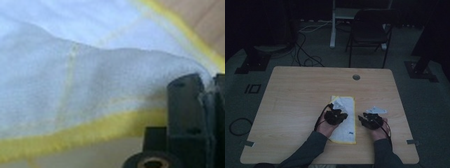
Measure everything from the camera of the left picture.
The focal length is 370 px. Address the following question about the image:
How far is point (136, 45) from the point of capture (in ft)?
0.54

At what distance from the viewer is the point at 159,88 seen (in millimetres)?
97

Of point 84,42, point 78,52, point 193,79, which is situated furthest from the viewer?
point 84,42

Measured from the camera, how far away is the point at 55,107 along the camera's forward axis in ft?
0.41

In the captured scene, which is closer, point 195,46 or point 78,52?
point 78,52

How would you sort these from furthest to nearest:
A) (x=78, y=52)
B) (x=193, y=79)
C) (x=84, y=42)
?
1. (x=84, y=42)
2. (x=78, y=52)
3. (x=193, y=79)

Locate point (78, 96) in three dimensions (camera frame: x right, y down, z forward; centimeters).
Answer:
(-1.0, 0.4, 11.2)

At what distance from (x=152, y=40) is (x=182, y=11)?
0.088 ft

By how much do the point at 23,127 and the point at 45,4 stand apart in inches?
2.63

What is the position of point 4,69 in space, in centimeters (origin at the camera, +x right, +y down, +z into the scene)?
(-3.7, -0.5, 13.6)

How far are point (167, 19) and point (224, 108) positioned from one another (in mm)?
97

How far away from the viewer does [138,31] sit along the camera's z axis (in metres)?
0.17

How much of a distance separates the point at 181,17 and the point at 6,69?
0.276 feet

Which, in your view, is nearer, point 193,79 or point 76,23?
point 193,79

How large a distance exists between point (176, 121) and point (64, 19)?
10.1 centimetres

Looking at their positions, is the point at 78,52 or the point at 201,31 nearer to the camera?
the point at 78,52

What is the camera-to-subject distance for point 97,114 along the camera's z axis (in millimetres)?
103

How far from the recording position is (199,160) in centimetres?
7.4

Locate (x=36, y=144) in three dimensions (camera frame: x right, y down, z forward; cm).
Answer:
(-2.4, 2.0, 12.5)

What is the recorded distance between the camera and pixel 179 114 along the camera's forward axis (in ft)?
0.27

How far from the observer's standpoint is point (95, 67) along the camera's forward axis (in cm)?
10.9

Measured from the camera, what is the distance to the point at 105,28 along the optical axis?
6.60 inches

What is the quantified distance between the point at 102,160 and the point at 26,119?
1.10 inches
